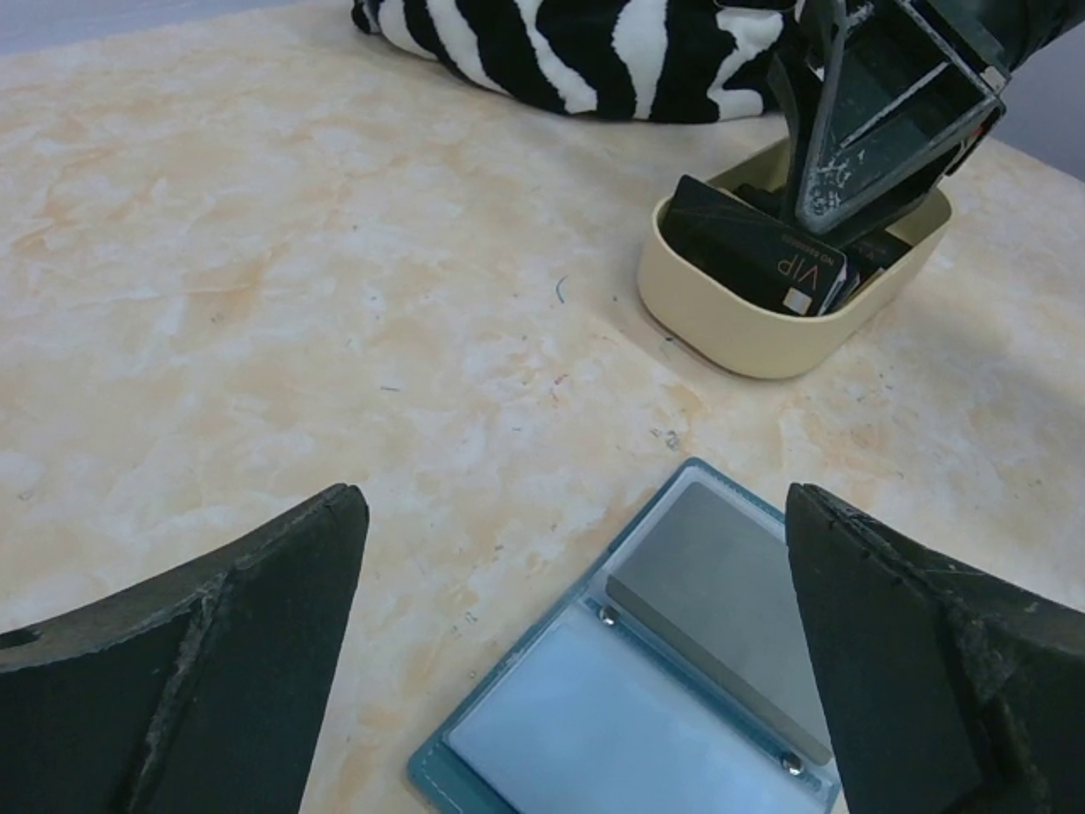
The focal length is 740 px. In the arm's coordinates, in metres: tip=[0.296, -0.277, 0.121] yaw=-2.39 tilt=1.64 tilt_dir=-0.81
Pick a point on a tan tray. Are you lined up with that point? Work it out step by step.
Tan tray: pixel (762, 343)
Spot straight below the gripper: (528, 694)
Gap right in the picture ≈ 0.093 m
Gap up in the picture ≈ 0.152 m
Picture right, in the arm's axes = (cos(yaw), sin(yaw)) = (cos(-2.39), sin(-2.39)) = (-0.731, -0.683)
Picture up, in the arm's axes = (-sin(yaw), cos(yaw)) = (0.683, -0.731)
Move = gap right × picture right + gap up × picture up = 0.093 × (-0.731, -0.683) + 0.152 × (0.683, -0.731) = (0.036, -0.175) m
New position = tip + move = (0.296, -0.277) + (0.036, -0.175) = (0.332, -0.452) m
Length of the move = √(0.036² + (-0.175)²) = 0.179 m
Lined up (within 0.02 m)? 0.179 ≥ 0.02, so no
